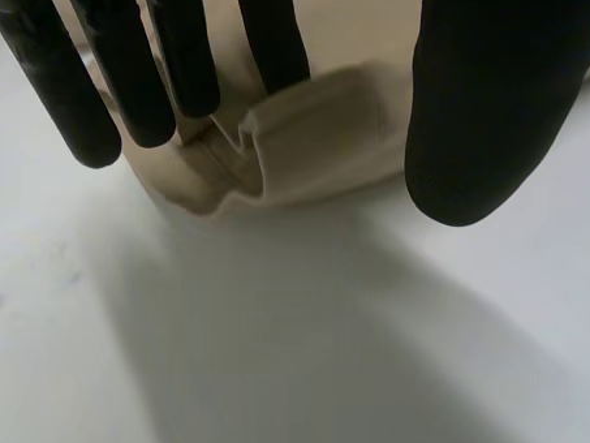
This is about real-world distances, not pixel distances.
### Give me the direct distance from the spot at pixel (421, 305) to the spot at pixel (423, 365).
0.017 meters

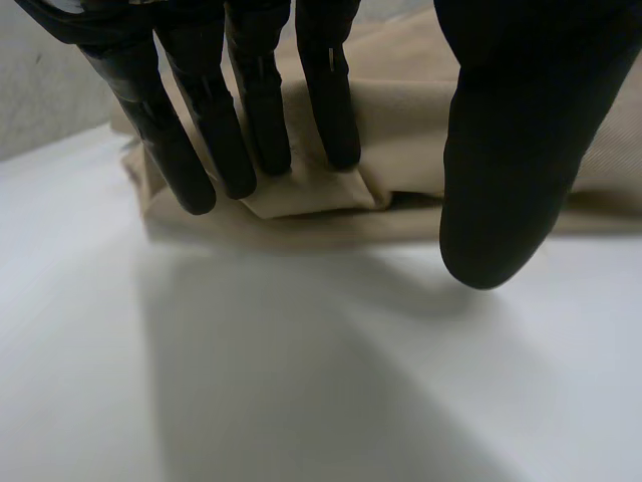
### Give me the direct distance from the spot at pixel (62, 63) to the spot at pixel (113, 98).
0.070 meters

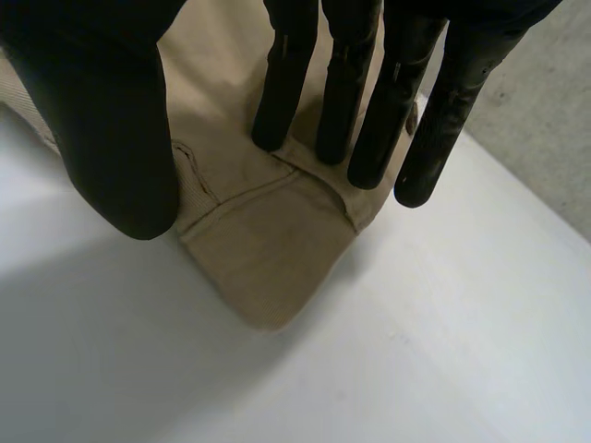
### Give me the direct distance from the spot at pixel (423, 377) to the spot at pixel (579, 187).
0.568 meters

